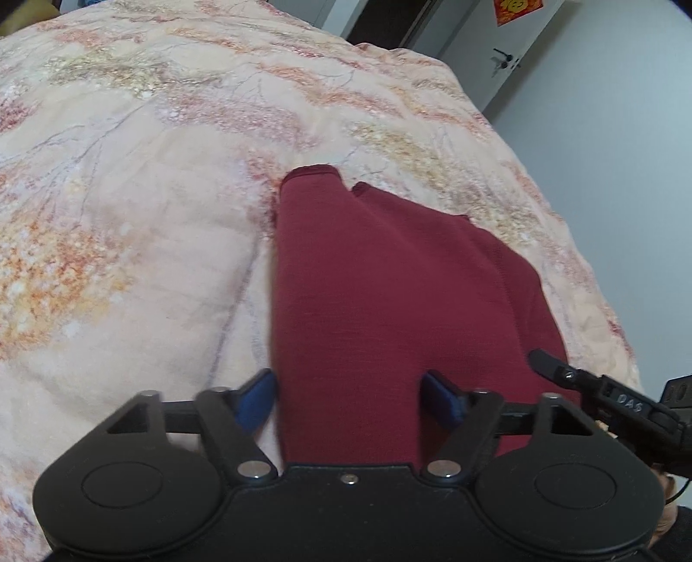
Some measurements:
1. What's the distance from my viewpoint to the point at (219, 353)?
159 millimetres
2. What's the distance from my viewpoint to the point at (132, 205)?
178 millimetres
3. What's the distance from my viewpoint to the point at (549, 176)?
1578 millimetres
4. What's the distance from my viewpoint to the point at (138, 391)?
121 millimetres
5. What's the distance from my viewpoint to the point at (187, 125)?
250 millimetres
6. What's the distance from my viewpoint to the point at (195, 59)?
358 millimetres
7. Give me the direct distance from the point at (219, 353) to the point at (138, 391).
49 millimetres
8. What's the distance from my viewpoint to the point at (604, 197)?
1233 millimetres
